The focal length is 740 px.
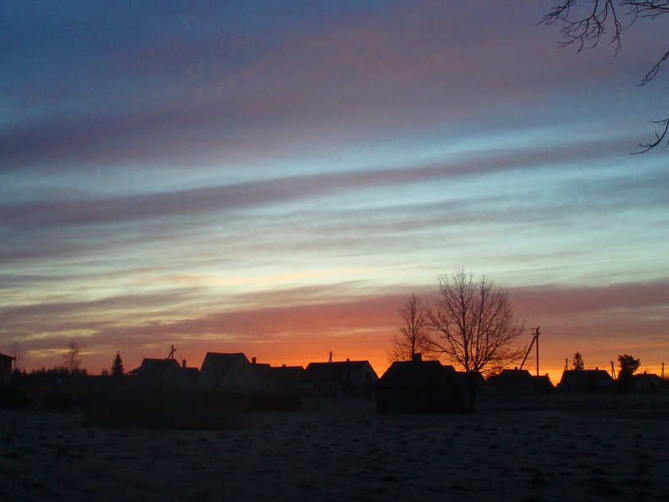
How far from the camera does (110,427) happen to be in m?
23.7

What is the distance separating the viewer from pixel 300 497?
9657mm

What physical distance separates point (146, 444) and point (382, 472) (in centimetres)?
591

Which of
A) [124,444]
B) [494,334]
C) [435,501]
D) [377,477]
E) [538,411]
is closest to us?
[435,501]

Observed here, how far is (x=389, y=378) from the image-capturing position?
58.3m

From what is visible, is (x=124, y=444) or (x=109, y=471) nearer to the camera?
(x=109, y=471)

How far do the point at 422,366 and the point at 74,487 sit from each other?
1943 inches

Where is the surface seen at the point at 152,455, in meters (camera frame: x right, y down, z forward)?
(-3.22, 3.62, 13.20)

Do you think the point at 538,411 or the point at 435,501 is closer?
the point at 435,501

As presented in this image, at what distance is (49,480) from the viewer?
10275mm

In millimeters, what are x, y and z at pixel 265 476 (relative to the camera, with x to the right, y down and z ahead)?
(-1041, 3408, 11284)

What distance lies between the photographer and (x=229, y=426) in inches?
947

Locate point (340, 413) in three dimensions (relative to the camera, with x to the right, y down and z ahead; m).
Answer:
(0.43, 10.69, 48.86)

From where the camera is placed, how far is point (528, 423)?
32.4 meters

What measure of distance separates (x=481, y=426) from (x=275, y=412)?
68.3 ft

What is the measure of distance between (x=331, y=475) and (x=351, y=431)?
1176cm

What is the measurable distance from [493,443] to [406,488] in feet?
26.0

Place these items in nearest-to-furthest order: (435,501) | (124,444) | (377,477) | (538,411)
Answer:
1. (435,501)
2. (377,477)
3. (124,444)
4. (538,411)

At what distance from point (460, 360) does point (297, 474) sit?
174 feet

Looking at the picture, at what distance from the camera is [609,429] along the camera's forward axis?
26298 mm

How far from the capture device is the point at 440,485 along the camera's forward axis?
10573 millimetres

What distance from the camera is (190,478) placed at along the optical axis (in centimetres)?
1082

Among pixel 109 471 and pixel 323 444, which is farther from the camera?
pixel 323 444
